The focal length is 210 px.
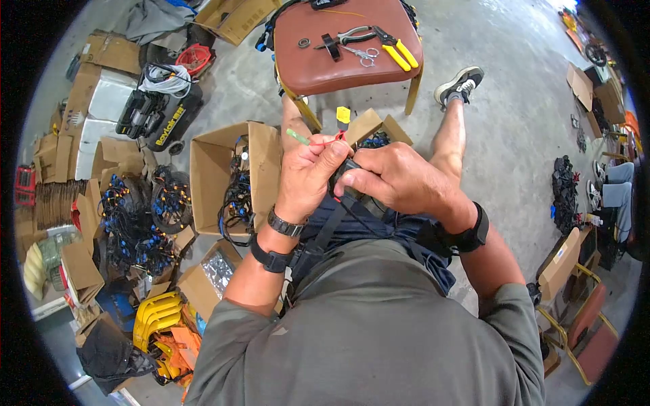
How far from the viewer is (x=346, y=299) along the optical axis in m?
0.253

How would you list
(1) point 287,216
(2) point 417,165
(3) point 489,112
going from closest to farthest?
(2) point 417,165
(1) point 287,216
(3) point 489,112

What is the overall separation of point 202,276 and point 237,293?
3.553 ft

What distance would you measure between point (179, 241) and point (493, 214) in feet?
5.740

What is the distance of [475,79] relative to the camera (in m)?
0.571

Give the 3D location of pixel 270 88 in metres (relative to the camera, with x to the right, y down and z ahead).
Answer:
(-0.309, -0.610, 0.922)

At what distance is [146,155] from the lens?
1.069m

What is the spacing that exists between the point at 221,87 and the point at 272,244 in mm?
1179

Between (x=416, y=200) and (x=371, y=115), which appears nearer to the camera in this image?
(x=416, y=200)

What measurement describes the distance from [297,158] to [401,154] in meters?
0.119

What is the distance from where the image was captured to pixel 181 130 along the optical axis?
1.049 meters

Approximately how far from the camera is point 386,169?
0.706 feet

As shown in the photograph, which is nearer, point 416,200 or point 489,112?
point 416,200

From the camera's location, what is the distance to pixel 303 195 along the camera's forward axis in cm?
24.3

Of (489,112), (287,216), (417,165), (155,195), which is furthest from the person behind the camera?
(155,195)

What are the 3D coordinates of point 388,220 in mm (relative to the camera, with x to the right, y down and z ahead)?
(156, 38, 546)

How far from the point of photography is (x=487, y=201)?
0.779 meters

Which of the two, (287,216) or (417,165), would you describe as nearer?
(417,165)

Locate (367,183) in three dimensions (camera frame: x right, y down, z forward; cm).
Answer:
(4.2, -2.6, 23.1)

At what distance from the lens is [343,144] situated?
22.2 cm

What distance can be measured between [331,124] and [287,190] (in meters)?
0.740

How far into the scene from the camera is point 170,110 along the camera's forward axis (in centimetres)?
80.0

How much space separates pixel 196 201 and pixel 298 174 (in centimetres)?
74.3
